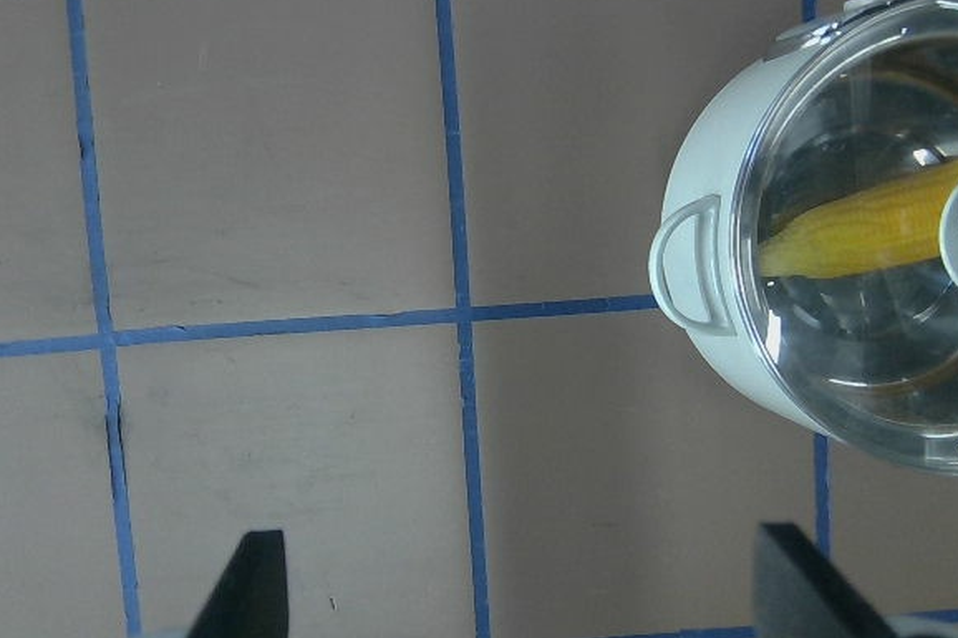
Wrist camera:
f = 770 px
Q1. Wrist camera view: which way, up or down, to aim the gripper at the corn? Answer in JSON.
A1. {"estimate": "up"}

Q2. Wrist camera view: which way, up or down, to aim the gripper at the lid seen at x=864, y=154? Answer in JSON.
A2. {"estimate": "up"}

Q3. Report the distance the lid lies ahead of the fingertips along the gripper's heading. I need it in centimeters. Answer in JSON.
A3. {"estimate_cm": 31.6}

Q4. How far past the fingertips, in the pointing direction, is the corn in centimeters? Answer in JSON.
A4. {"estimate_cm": 26.7}

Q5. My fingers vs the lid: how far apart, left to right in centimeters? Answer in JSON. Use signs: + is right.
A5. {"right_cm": 23.7}

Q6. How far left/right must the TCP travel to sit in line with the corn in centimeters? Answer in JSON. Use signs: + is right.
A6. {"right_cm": 22.3}

